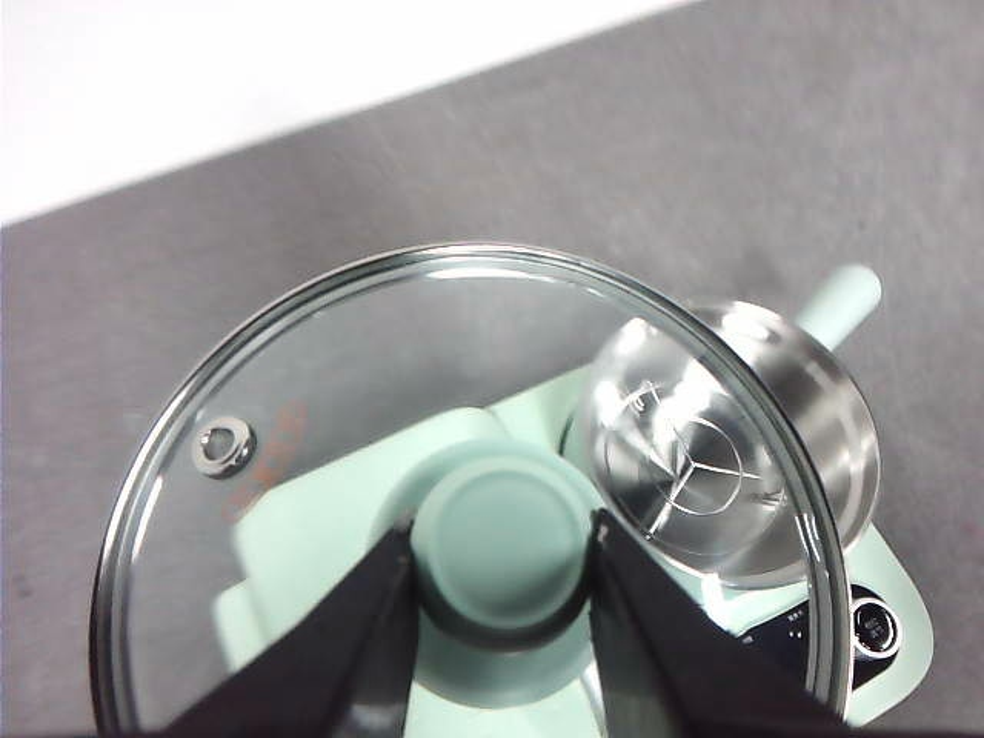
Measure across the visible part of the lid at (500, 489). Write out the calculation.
Real size ≈ 15.3 cm
Opposite edges: (126, 484), (822, 494)
Apparent size = √((822 - 126)² + (494 - 484)²) = 696 px
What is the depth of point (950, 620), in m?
0.471
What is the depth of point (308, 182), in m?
0.582
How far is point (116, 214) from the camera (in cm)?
55.6
